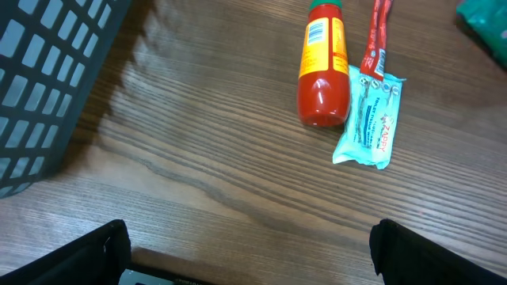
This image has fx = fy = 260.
Measured against the claw, the red sauce bottle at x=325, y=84 lies right.
In this image, the depth of the red sauce bottle is roughly 28 centimetres.
Relative to the end effector, the teal pouch at x=365, y=143 falls on the right.
The axial distance from the jaws to the teal pouch at x=365, y=143 is 21 centimetres.
